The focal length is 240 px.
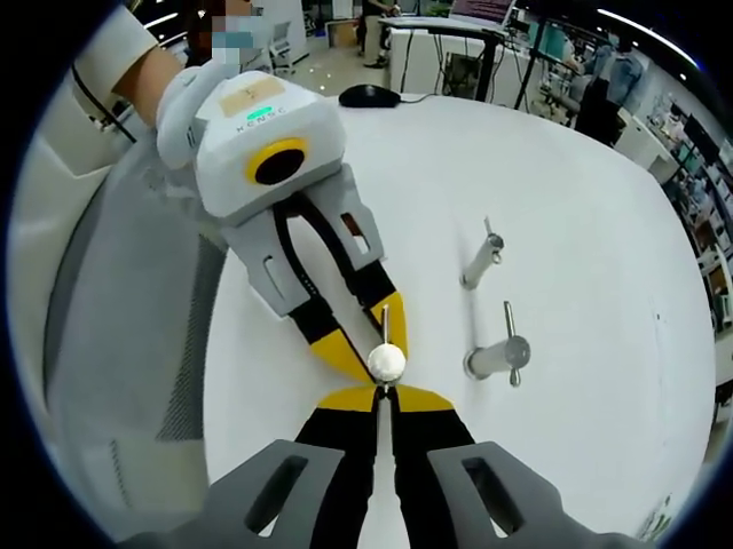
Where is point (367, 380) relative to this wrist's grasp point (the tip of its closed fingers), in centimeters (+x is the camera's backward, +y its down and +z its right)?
(-1.5, 0.0, -1.1)

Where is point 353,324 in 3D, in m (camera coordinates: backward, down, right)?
(-0.190, 0.035, -0.020)

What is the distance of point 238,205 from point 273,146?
37 millimetres

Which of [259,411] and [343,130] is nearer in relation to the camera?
[343,130]

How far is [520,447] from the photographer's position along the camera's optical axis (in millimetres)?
139

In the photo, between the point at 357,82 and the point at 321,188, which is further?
the point at 357,82

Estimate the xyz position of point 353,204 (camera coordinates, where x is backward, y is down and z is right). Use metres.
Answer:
(-0.138, -0.045, -0.015)

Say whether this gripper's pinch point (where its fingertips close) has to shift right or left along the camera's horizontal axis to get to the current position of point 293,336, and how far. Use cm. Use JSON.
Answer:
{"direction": "left", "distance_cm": 7.3}

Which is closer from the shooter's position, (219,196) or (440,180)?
(219,196)

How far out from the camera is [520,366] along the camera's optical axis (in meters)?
0.111

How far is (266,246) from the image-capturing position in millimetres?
123

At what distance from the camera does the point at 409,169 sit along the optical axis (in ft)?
0.880

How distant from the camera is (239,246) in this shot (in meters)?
0.118

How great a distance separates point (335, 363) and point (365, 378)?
0.022m

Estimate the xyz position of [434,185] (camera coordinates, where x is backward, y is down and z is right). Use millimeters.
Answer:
(-256, -106, 63)

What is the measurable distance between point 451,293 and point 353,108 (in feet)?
1.196

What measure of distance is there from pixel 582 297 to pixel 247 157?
0.301 meters

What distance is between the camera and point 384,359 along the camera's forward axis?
11.8 centimetres

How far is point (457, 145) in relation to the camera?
0.294m

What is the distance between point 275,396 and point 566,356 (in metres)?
0.259

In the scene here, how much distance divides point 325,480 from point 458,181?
0.293 meters

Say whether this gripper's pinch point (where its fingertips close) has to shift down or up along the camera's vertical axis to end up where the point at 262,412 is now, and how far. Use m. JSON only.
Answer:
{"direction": "down", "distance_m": 0.045}

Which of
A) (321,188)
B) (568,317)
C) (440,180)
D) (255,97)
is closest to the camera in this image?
(255,97)

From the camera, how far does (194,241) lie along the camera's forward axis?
8.34 inches

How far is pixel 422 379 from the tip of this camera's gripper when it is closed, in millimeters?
55

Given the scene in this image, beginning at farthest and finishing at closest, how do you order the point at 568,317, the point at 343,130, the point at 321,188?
the point at 568,317 > the point at 321,188 > the point at 343,130

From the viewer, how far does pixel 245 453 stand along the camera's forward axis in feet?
0.461
